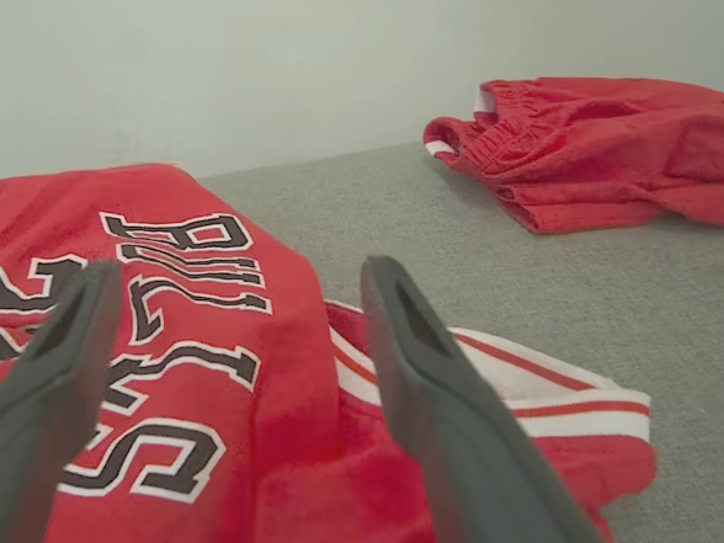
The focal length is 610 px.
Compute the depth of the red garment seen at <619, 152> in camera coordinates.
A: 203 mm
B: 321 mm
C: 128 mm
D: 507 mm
B
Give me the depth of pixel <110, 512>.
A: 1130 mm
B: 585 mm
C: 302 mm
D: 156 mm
D
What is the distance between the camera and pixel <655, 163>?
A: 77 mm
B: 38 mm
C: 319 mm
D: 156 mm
C
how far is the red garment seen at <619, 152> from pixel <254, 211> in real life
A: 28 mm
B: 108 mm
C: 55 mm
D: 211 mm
D
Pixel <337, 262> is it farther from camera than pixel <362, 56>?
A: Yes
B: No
B
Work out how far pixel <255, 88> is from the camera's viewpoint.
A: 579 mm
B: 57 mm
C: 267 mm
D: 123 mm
A
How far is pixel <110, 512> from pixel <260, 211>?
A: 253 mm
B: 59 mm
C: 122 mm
A
